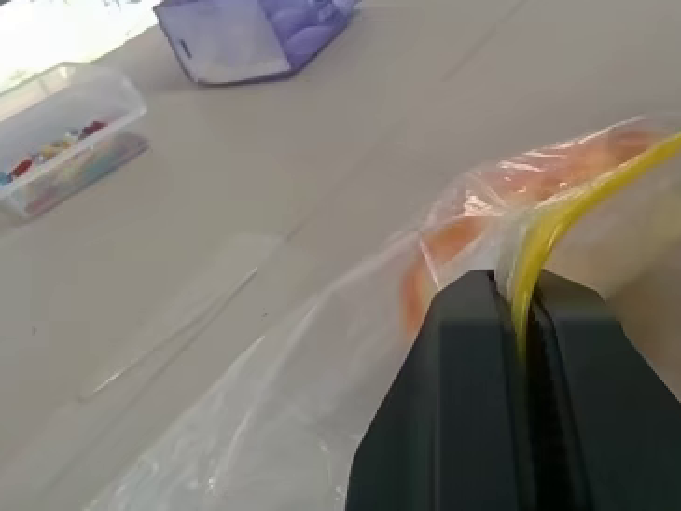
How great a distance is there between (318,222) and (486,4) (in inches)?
9.21

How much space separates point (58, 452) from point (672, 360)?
206mm

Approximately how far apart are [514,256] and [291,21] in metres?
0.41

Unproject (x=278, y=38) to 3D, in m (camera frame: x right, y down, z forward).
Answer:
(-0.038, -0.135, 0.463)

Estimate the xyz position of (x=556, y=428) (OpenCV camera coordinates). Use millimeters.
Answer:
(20, 16, 66)

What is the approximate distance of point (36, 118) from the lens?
0.48 metres

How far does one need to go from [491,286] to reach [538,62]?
32.4 cm

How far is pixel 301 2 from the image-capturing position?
470mm

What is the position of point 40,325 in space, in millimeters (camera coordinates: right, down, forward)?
(-130, 31, 340)

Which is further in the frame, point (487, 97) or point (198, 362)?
point (487, 97)

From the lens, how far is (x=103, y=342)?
0.31m

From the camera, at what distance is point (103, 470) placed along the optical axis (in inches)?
9.98

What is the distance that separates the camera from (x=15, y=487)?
0.26 meters

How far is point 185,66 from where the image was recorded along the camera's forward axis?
0.52 meters

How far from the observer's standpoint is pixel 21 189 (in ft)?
1.42

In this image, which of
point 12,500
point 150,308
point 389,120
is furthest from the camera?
point 389,120

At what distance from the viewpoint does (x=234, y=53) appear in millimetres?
488

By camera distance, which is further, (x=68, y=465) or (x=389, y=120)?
(x=389, y=120)

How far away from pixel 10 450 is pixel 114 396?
39 mm

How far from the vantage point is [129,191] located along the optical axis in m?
0.43

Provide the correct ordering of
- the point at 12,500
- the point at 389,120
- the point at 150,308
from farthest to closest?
the point at 389,120 → the point at 150,308 → the point at 12,500

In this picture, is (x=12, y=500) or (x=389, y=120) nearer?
(x=12, y=500)

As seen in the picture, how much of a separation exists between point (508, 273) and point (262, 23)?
40.5cm
